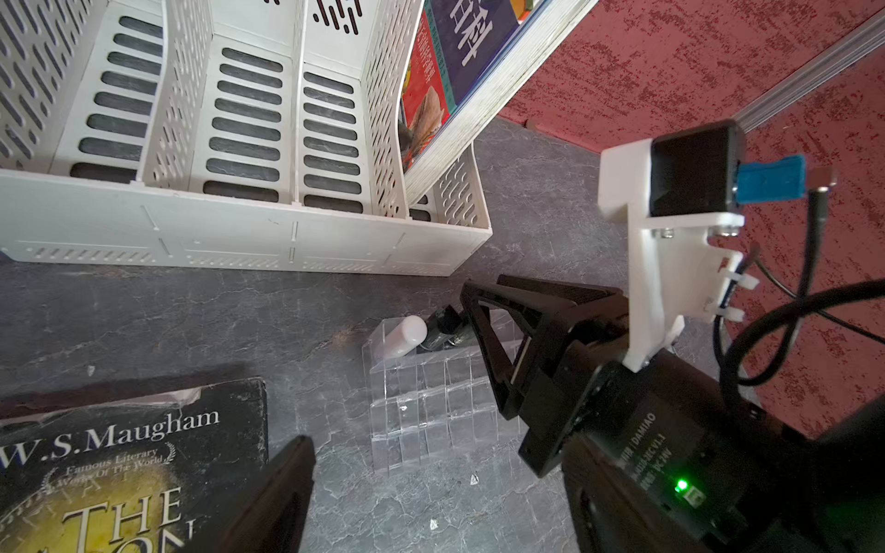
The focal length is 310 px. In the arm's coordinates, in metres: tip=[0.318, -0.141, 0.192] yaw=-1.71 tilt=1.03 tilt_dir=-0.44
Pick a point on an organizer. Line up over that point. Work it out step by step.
Organizer: at (198, 137)
Spot straight below the gripper: (335, 452)
Offset right in the picture ≈ -0.157 m
Offset up in the picture ≈ 0.235 m
Picture right, in the arm's axes = (cos(yaw), sin(yaw)) = (cos(-1.71), sin(-1.71)) = (-0.139, -0.990)
Picture up, in the arm's axes = (-sin(yaw), cos(yaw)) = (0.990, -0.139)
Move = offset right · picture right + offset up · picture up = -0.157 · (-0.139, -0.990) + 0.235 · (0.990, -0.139) = (0.254, 0.123) m
Target = tip + move = (0.318, -0.141) + (0.254, 0.123) = (0.572, -0.018) m
Distance to move = √(0.254² + 0.123²) = 0.282 m
Lined up already (within 0.02 m)? 0.282 ≥ 0.02, so no
